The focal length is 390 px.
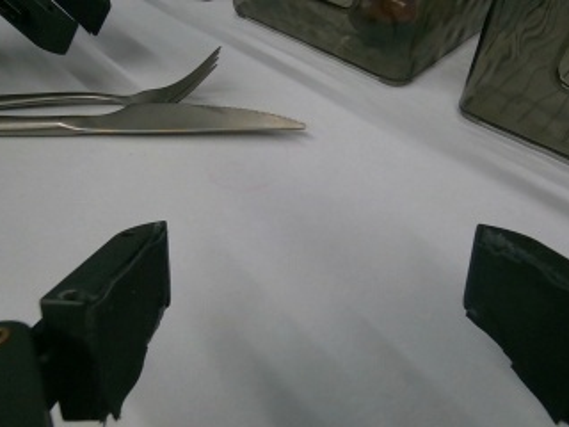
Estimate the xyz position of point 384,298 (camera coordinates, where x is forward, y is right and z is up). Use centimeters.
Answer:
(13.4, 3.5, -2.9)

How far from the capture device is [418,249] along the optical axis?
145mm

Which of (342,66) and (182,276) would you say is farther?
(342,66)

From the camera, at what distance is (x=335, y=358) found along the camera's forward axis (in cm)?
12.2

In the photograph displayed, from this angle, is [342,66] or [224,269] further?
[342,66]

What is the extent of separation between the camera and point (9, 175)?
0.621ft

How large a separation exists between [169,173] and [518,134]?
16.2 cm

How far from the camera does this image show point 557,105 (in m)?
0.159

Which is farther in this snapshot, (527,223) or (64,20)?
(64,20)

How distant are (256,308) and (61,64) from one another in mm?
228

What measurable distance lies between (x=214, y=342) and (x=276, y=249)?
41mm

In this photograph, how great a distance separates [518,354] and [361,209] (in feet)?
0.289

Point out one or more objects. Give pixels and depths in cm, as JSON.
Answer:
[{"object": "fork", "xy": [80, 96], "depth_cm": 22.2}]

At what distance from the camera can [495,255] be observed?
0.084 m

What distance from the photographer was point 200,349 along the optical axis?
0.127 metres

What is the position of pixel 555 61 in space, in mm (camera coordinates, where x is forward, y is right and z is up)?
(151, 105, 59)

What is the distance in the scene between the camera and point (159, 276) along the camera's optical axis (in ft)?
0.272

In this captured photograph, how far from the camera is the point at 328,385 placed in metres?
0.117
